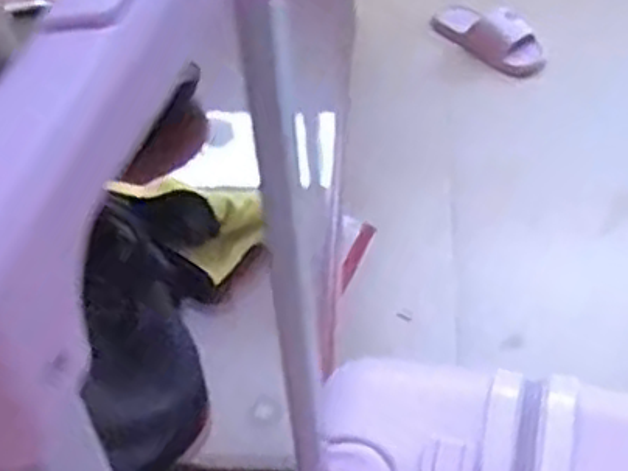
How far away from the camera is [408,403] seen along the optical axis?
1.578 ft

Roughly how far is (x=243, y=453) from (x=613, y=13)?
63.77 inches

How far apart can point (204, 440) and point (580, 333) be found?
829 millimetres

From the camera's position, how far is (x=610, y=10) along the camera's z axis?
196.0 cm

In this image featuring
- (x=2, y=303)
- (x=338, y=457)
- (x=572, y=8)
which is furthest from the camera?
(x=572, y=8)

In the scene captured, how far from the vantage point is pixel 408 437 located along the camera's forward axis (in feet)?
1.52

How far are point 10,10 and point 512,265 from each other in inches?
32.64

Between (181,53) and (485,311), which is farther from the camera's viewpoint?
(485,311)

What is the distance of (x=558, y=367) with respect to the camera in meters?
1.13

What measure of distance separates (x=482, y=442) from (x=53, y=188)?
364 mm

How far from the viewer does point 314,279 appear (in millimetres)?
667

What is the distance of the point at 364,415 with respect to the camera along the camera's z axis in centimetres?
47.8

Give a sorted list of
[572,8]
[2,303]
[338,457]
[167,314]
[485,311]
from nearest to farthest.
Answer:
[2,303], [338,457], [167,314], [485,311], [572,8]

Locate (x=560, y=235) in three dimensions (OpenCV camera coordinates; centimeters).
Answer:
(37.1, 0.0, 141.7)

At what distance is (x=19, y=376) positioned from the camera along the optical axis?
0.435ft

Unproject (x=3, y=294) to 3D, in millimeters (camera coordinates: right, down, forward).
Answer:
(-39, 8, 120)

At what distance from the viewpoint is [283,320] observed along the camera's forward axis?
2.138 feet

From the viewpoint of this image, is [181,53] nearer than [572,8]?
Yes

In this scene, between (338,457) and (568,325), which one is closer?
(338,457)

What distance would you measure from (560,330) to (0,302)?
46.88 inches

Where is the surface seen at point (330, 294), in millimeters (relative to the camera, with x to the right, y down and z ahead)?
(12, 43, 680)

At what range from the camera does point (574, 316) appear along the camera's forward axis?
132.6 cm
